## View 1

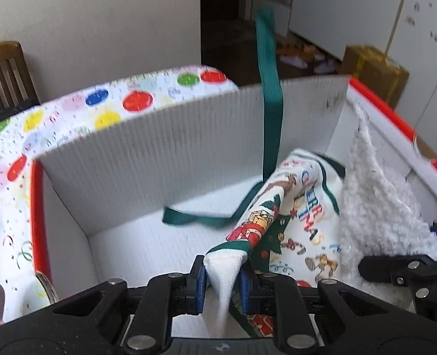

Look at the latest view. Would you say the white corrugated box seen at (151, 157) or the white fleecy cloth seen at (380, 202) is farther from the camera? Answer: the white corrugated box
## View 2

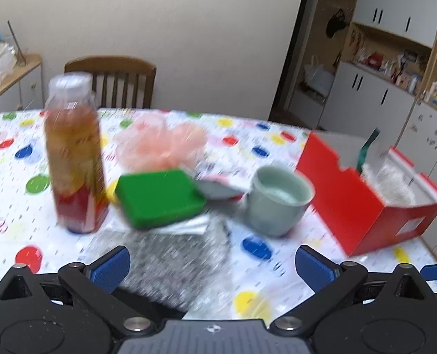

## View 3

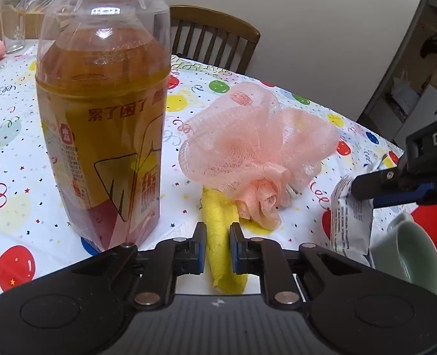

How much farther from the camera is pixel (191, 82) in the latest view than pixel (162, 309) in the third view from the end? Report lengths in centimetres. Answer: 29.6 centimetres
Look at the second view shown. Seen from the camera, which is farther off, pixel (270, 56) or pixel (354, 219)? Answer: pixel (270, 56)
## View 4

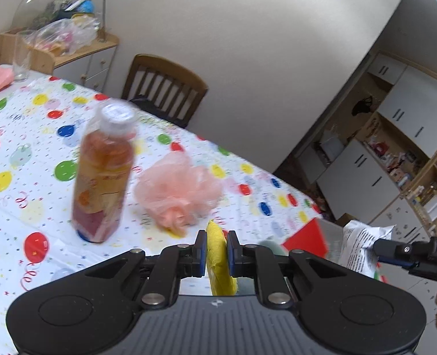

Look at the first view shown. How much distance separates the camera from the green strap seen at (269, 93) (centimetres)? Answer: about 19.3 centimetres
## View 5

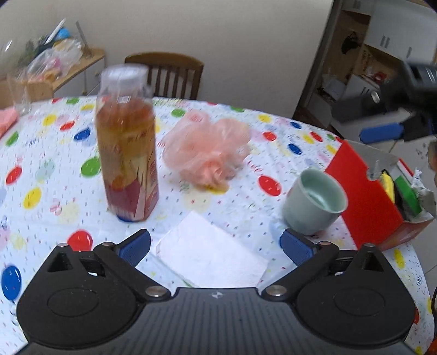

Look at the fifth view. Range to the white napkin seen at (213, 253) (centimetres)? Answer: about 24.1 centimetres
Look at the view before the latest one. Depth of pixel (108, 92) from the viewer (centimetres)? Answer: about 107.3 centimetres
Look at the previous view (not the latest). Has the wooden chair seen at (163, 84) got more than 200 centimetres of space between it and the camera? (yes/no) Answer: no
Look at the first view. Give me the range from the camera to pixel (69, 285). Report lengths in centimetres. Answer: about 12.9 centimetres
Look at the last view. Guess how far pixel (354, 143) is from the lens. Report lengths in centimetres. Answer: about 35.0 centimetres
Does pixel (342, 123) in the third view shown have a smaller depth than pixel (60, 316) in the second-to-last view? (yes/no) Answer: no
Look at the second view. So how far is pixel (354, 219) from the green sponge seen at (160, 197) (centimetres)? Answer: about 27.4 centimetres
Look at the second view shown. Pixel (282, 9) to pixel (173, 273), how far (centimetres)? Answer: about 138.1 centimetres
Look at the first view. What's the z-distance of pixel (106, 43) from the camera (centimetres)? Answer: about 92.0 centimetres
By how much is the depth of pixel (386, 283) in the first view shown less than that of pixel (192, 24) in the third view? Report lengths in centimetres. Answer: 75.8 centimetres
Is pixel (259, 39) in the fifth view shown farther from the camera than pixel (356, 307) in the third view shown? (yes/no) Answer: yes
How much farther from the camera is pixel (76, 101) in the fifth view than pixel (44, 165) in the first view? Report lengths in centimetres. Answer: 29.7 centimetres
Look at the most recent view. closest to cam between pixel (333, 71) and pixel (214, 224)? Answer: pixel (214, 224)
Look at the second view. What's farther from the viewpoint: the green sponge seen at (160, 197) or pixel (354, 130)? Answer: pixel (354, 130)
